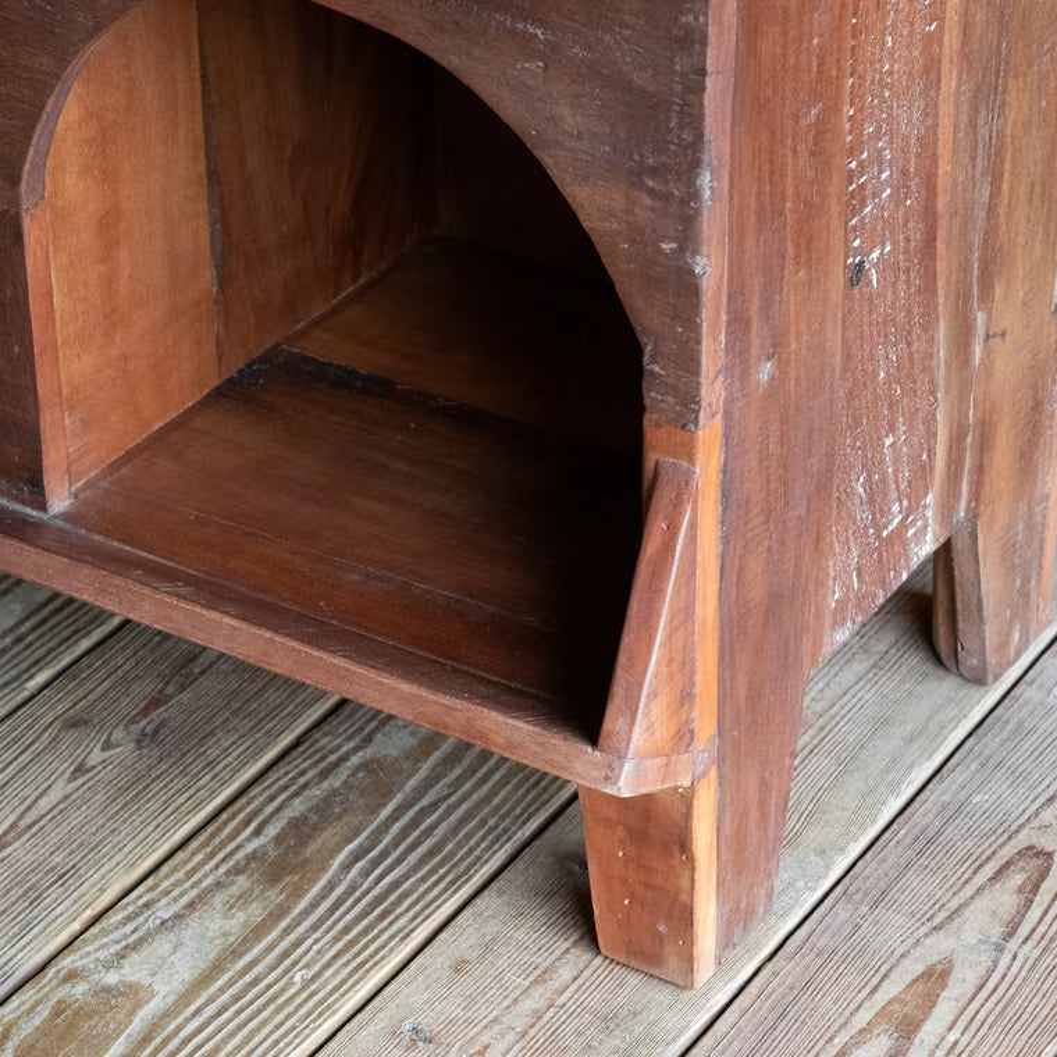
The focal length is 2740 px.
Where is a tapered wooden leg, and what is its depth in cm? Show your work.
Pixel: (655, 878)
Edges: (644, 797), (669, 978)
Apparent size = √((669 − 644)² + (978 − 797)²) = 183 px
Actual size ≈ 10.5 cm
Distance from the camera = focal length × actual size ÷ apparent size = 2740 × 10.5 ÷ 183 = 157.2 cm
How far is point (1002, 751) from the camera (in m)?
1.775
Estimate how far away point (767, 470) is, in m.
1.484
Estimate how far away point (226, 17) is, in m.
1.673
